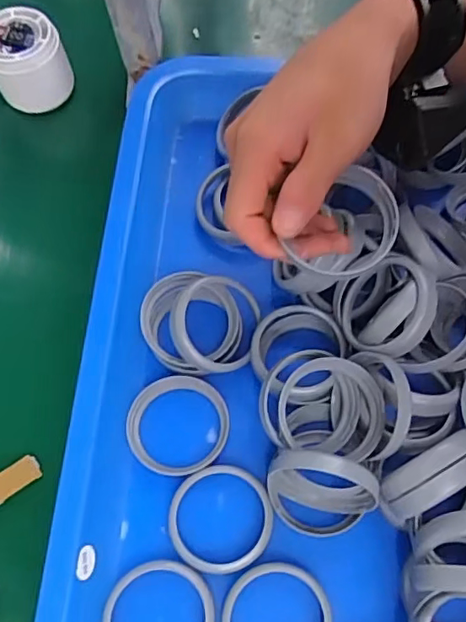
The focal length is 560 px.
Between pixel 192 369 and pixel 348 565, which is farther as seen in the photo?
pixel 192 369

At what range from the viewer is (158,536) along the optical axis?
31.1 centimetres

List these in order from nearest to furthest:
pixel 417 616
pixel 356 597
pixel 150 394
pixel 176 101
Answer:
pixel 417 616
pixel 356 597
pixel 150 394
pixel 176 101

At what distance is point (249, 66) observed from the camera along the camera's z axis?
414 mm

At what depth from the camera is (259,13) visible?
1.588 feet

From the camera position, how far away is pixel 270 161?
0.868ft

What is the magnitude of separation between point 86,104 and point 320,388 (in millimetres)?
363

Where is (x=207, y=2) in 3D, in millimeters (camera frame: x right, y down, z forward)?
(-20, -257, 499)

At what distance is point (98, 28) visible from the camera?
62.1 centimetres

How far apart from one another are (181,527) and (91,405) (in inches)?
3.69

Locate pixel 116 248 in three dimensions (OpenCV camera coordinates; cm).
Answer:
(-7.4, -3.9, 37.3)

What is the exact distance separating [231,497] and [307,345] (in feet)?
0.348

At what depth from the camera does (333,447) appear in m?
0.313

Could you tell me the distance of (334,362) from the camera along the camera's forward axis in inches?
12.02

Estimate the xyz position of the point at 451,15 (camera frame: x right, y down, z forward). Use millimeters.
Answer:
(113, -150, 294)

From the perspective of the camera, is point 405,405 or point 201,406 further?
point 201,406

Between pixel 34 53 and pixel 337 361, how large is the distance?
0.321 metres

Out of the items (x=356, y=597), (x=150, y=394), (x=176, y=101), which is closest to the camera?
(x=356, y=597)

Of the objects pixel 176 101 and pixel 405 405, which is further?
pixel 176 101

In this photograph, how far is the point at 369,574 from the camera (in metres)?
0.298

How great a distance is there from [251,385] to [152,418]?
2.52 inches

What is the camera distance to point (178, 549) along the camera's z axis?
30.0 centimetres

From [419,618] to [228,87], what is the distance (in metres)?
0.362
